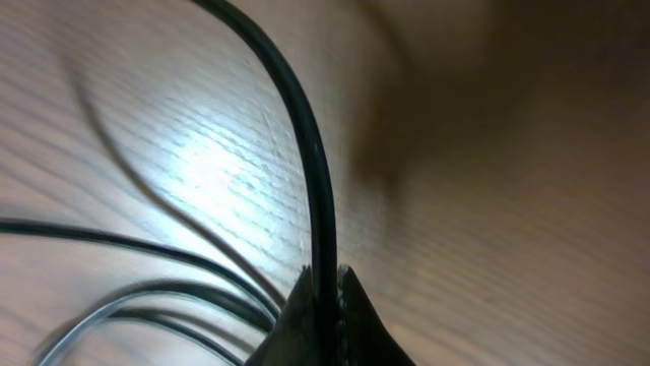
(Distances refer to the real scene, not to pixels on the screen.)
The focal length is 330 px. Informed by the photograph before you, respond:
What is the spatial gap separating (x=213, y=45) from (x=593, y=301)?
0.189m

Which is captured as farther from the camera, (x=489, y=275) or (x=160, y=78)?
(x=489, y=275)

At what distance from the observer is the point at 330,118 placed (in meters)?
0.123

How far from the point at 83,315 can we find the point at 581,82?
0.233 m

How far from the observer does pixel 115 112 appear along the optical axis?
125mm

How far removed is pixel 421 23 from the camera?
0.112 m

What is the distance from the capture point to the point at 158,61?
4.67 inches

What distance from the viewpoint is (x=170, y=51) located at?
0.385 feet

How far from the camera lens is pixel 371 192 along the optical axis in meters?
0.131

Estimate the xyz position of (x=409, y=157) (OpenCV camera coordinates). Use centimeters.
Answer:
(3.4, -0.9, 12.6)

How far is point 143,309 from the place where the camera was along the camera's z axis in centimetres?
15.4

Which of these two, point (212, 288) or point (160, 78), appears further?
point (212, 288)

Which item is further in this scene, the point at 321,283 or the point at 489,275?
the point at 489,275

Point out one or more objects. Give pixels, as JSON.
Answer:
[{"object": "black cable", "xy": [304, 142]}]

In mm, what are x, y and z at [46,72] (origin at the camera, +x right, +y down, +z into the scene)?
(-102, -40, 121)

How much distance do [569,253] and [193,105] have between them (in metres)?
0.163

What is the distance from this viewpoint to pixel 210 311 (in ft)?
0.501
